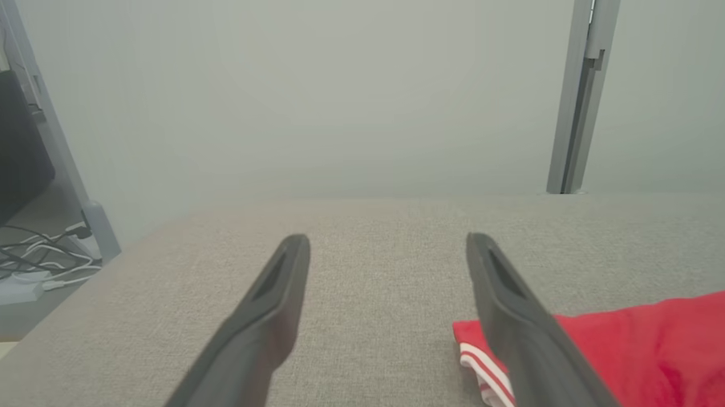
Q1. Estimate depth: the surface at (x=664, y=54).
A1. ~59.3 cm.

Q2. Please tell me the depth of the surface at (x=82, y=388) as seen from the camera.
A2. ~26.1 cm.

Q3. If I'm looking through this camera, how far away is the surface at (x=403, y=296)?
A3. ~29.6 cm.

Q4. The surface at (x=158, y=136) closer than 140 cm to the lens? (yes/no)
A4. Yes.

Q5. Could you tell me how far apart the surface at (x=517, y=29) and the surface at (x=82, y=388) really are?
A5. ~67.6 cm.

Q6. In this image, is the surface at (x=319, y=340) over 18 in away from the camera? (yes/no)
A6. No.

